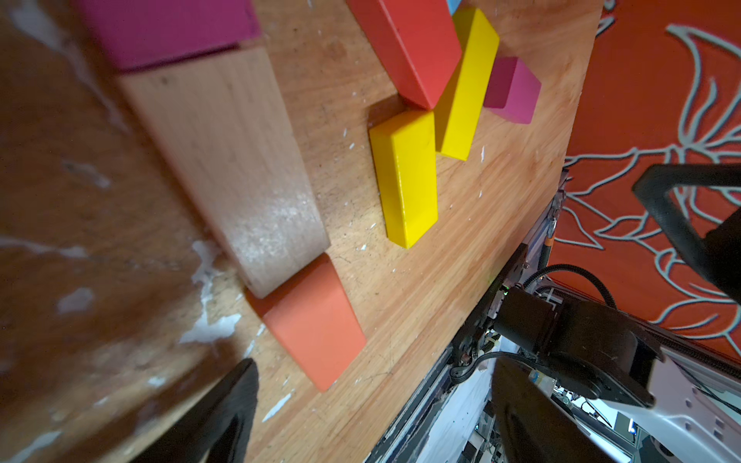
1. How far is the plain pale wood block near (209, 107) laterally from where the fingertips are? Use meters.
0.037 meters to the left
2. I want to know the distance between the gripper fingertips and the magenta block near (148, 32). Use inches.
4.1 inches
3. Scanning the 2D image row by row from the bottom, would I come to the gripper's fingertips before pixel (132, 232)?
yes
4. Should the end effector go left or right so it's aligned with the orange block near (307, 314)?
left
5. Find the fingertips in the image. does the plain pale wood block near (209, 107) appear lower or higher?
higher
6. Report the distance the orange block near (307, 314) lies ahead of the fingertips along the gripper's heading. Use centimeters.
1.0 centimeters
